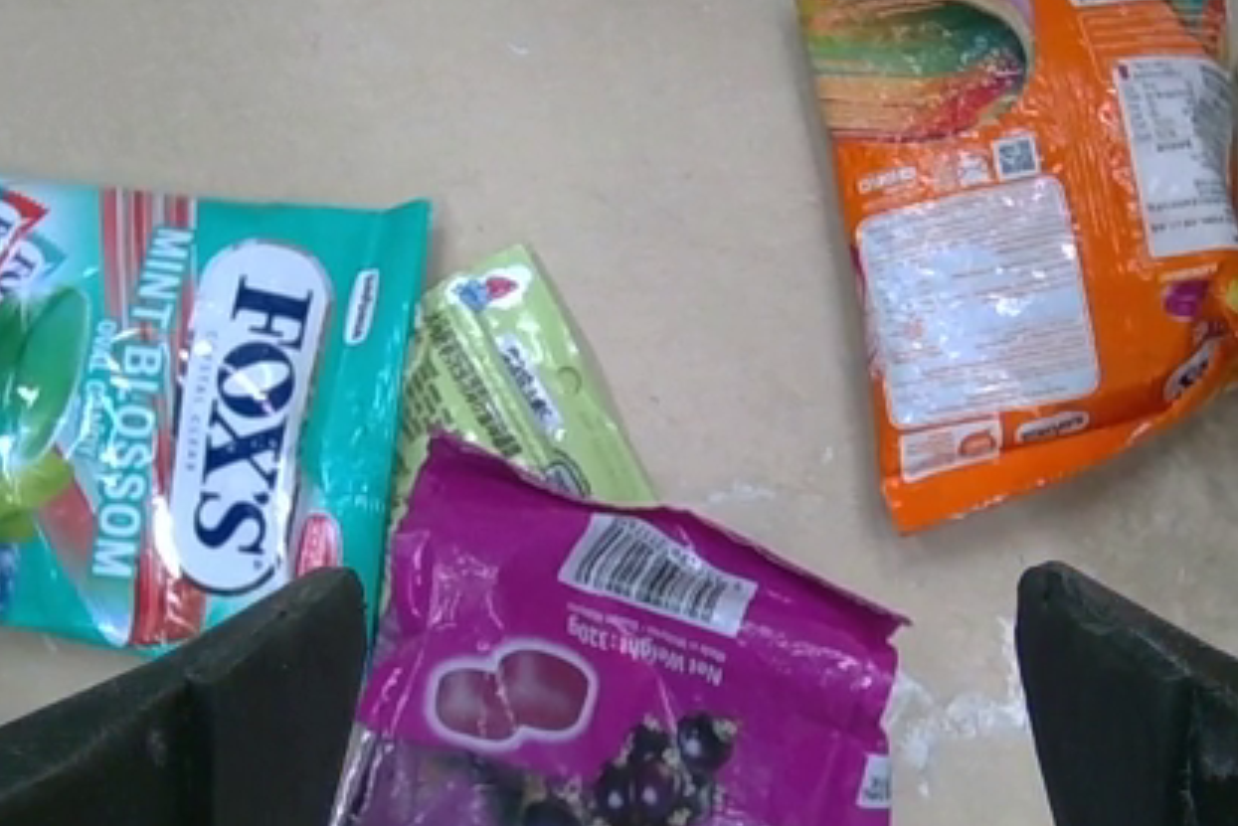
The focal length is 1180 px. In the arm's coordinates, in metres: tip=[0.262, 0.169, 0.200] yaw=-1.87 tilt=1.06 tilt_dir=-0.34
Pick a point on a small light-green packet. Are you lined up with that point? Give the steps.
Small light-green packet: at (502, 374)
Where the gripper would land if lowered vertically: (659, 619)
Error right in the image ~ -0.043 m
Error up in the image ~ 0.071 m
Image right, in the arm's axes = (cos(yaw), sin(yaw)) = (cos(-1.87), sin(-1.87)) = (-0.295, -0.956)
Image up, in the arm's axes = (-sin(yaw), cos(yaw)) = (0.956, -0.295)
Move = error right * image right + error up * image up = -0.043 * (-0.295, -0.956) + 0.071 * (0.956, -0.295) = (0.081, 0.020) m
Goal = tip + move = (0.262, 0.169) + (0.081, 0.020) = (0.343, 0.189) m
Distance to move = sqrt(0.081**2 + 0.020**2) = 0.083 m
Lined up (within 0.02 m)? 0.083 >= 0.02, so no
